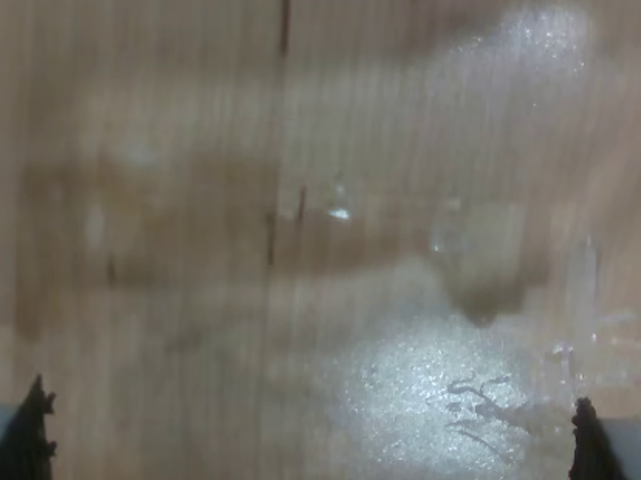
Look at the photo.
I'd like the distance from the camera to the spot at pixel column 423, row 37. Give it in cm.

Approximately 15.8 cm

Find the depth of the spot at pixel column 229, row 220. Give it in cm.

Approximately 16.5 cm

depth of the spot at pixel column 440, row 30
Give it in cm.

Approximately 15.8 cm

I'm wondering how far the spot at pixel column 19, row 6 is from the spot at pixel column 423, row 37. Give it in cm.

Approximately 6.7 cm

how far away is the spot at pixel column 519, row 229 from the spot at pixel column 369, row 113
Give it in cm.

Approximately 3.5 cm

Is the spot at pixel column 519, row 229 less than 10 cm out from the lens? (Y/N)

N

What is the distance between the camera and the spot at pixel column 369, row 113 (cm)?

Approximately 16.1 cm

